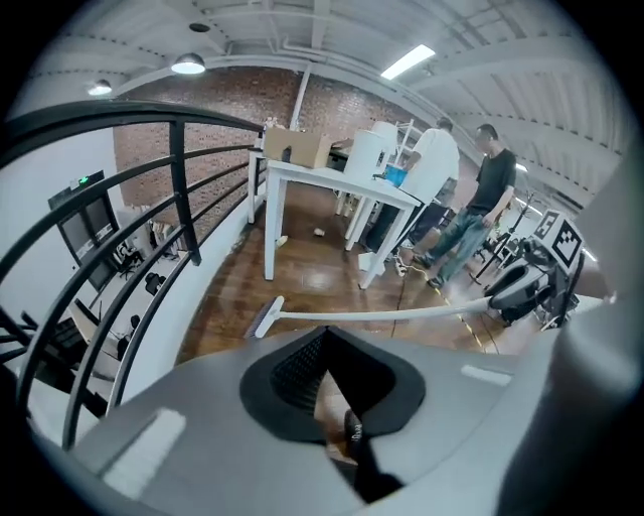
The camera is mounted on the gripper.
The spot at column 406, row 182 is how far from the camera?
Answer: approximately 117.8cm
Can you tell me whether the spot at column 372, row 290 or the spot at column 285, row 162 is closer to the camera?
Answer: the spot at column 285, row 162
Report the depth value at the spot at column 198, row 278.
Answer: approximately 77.7cm
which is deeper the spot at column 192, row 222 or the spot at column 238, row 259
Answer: the spot at column 238, row 259
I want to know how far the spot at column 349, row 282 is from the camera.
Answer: approximately 121.1cm
